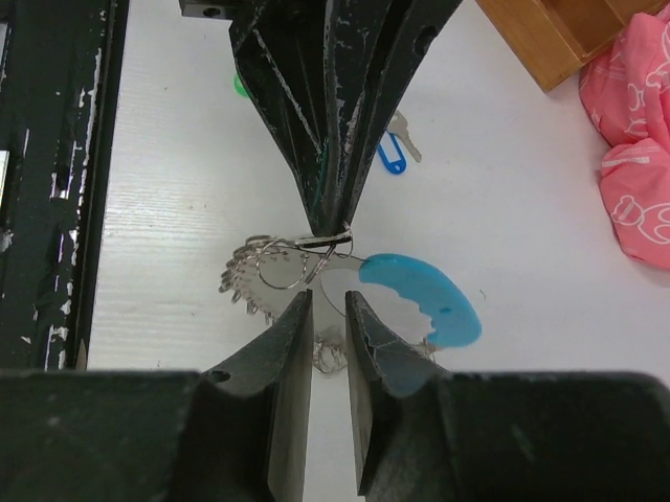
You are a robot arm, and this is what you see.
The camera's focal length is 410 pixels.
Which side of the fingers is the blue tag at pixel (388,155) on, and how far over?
right 2.0 inches
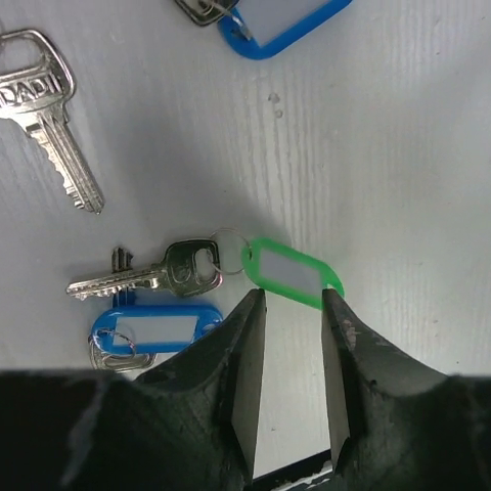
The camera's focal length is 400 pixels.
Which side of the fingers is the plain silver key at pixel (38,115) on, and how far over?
left 2.8 inches
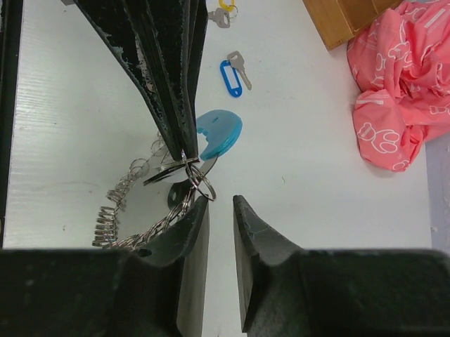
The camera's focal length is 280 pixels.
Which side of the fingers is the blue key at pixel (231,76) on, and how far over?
right 0.5 inches
